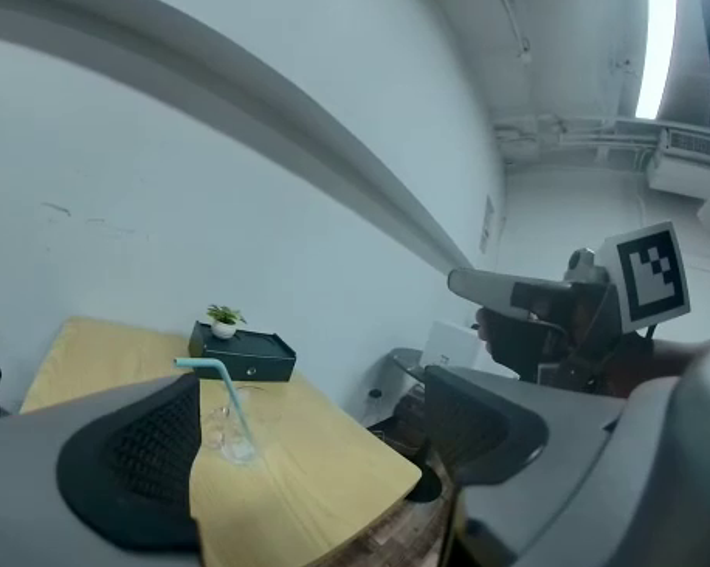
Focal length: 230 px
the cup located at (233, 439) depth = 0.266m
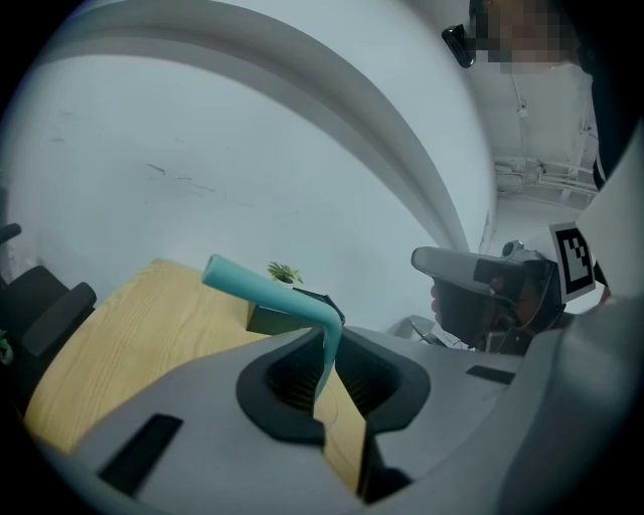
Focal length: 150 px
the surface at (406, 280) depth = 0.921m
